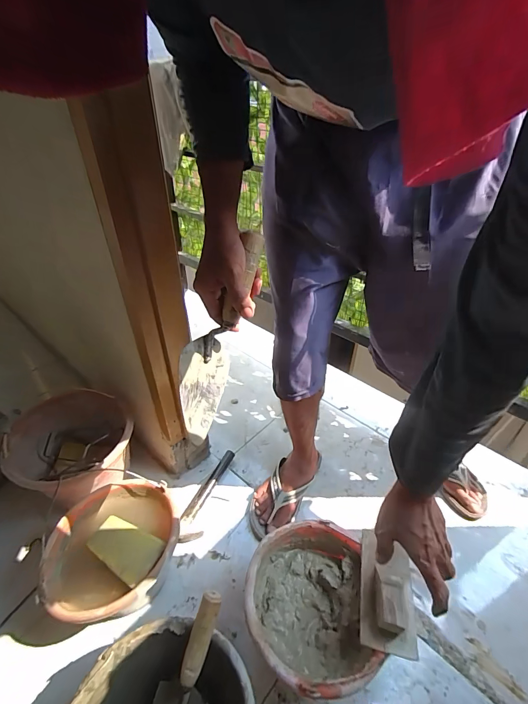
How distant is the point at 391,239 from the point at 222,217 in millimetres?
256

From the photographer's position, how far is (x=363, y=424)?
1065 millimetres

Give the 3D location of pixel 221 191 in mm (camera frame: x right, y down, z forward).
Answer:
(-56, -209, 441)

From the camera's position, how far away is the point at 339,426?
1.060 m

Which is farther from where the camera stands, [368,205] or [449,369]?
[368,205]

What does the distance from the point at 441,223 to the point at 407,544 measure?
0.444 meters

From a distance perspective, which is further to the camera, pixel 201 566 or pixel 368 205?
pixel 201 566

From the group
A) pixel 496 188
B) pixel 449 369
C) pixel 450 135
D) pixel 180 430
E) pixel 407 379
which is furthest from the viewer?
pixel 180 430

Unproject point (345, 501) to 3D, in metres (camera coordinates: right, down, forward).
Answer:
(0.214, 0.391, 0.884)

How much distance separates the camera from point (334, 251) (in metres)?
0.550

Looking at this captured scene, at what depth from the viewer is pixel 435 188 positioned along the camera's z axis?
1.549ft

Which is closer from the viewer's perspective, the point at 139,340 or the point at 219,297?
the point at 219,297

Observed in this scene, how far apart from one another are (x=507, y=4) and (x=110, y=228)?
524mm

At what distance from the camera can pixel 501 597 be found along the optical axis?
27.93 inches

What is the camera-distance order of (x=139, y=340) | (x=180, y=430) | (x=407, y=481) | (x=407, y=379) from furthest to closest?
(x=180, y=430) > (x=407, y=379) > (x=139, y=340) > (x=407, y=481)

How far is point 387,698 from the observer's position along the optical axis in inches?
23.35

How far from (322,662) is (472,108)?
0.737 metres

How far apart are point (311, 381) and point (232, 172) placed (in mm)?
404

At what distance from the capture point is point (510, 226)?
0.248 meters

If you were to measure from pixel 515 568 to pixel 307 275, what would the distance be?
31.70 inches

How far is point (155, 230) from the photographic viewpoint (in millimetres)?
543

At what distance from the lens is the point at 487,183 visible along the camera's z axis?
18.31 inches

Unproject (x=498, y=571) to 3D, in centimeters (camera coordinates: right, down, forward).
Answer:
(52.2, 48.8, 75.3)
